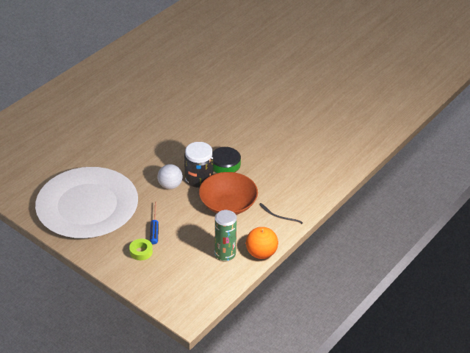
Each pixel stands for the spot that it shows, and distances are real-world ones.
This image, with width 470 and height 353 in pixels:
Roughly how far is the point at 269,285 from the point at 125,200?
106.0 cm

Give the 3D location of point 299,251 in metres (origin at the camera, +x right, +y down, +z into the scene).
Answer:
(0.240, 0.279, 3.552)

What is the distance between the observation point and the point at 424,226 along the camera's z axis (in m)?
3.656

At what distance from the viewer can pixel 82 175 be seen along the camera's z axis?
8.442ft

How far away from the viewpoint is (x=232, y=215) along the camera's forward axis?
7.537 feet

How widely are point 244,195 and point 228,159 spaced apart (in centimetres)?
12.2

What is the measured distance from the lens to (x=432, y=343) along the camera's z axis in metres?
2.592

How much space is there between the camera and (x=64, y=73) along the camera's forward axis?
292.5 cm

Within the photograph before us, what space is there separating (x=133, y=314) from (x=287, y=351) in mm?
555

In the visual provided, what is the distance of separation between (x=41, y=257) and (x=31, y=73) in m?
1.152

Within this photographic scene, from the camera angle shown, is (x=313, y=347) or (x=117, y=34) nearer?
(x=313, y=347)

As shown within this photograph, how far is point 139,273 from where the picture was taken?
2.333 m

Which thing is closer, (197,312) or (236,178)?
(197,312)

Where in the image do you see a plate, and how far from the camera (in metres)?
(87,202), 2.506 metres

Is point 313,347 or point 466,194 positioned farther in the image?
point 313,347

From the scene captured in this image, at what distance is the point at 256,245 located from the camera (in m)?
2.327

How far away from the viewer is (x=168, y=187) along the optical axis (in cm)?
252.6

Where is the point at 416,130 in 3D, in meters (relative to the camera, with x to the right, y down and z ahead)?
(0.529, -0.134, 2.767)
